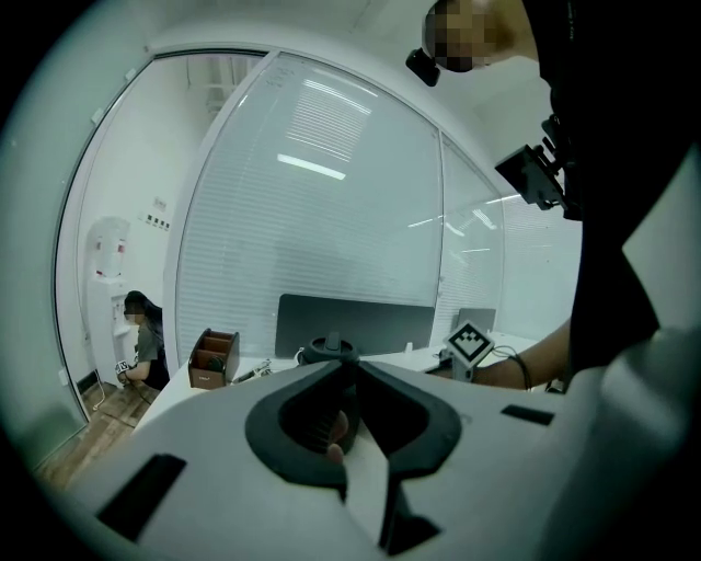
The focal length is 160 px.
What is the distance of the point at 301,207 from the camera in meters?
0.600

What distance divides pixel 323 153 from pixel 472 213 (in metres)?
1.241

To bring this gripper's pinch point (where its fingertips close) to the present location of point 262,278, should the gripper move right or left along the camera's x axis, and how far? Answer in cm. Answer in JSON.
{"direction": "left", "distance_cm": 32.5}

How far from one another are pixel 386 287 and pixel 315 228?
1.365 feet

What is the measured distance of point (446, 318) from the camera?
3.234ft

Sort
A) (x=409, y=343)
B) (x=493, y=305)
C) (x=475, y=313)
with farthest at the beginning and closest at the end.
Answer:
1. (x=493, y=305)
2. (x=475, y=313)
3. (x=409, y=343)

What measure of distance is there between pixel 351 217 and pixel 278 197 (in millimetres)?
305

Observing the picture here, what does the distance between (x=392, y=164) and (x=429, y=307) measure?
808 mm

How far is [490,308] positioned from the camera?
4.311 feet

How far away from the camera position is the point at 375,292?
75.3 centimetres

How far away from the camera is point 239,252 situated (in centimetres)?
51.6

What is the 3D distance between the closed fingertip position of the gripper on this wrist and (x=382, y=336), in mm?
675

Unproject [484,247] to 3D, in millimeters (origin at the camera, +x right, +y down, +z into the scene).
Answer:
(1198, -302, 1223)

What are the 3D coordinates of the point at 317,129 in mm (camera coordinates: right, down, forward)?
(-152, -694, 595)

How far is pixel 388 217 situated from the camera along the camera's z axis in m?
0.766

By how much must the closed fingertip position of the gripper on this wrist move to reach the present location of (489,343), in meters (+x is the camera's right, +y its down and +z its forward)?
(0.212, 0.046, 0.098)

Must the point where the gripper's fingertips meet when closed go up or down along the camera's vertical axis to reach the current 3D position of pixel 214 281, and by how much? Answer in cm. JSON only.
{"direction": "up", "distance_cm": 5.3}

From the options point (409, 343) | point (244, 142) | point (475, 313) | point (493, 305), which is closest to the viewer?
point (244, 142)

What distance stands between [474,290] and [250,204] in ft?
5.096

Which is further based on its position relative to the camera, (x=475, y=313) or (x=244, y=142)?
(x=475, y=313)

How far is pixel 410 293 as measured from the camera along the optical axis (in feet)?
2.770

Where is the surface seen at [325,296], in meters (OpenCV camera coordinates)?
(-0.098, 0.063, 0.660)

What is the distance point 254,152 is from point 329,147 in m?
0.323

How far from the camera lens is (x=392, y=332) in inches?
29.82

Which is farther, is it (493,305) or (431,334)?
(493,305)

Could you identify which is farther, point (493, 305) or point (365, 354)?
point (493, 305)

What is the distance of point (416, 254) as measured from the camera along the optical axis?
2.799ft
